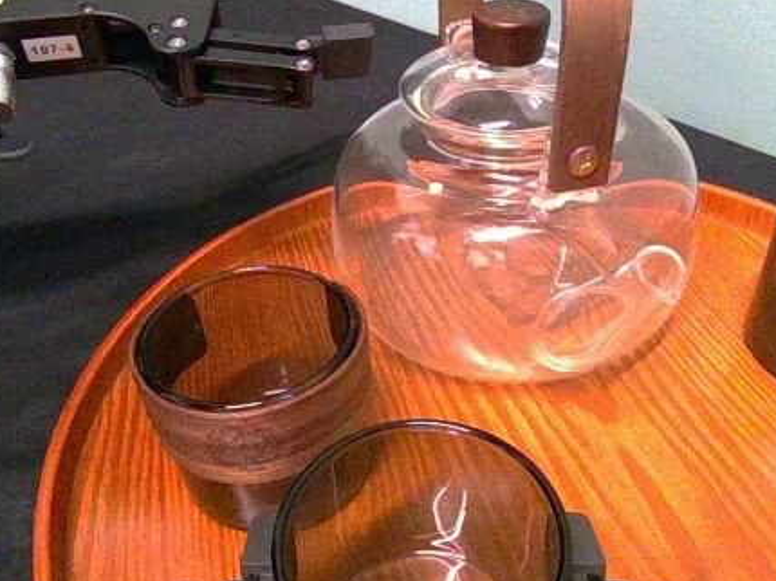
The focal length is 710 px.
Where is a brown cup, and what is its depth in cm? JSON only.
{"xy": [246, 379], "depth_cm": 26.7}
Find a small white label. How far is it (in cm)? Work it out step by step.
Location: (58, 49)
Endpoints: (25, 52), (80, 46)
Span in the image = √((80 − 25)² + (52 − 46)²) = 55 px
Actual span ≈ 1.9 cm
Depth = focal length × actual span ÷ span in the image = 710 × 1.9 ÷ 55 = 24.5 cm
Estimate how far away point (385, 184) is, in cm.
25.3
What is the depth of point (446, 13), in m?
0.293
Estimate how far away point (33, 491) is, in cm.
25.3
